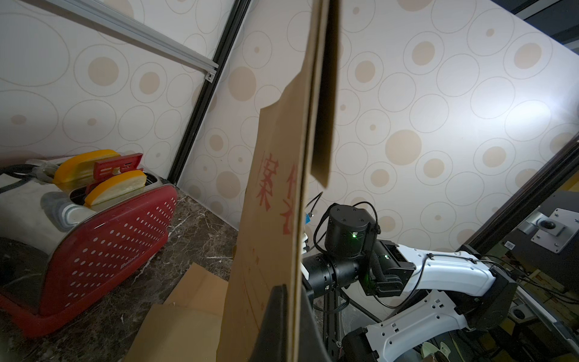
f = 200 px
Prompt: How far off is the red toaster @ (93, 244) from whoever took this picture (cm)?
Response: Estimated at 30.5 cm.

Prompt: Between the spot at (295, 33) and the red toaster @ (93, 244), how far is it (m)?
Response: 0.703 m

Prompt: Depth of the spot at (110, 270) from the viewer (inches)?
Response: Around 14.7 in.

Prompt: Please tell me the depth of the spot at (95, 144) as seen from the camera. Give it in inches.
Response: The camera is 19.3 in from the spot at (95, 144).

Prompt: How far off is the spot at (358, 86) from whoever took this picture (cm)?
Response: It's about 63.9 cm away.

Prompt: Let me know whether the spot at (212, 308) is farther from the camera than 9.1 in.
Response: yes

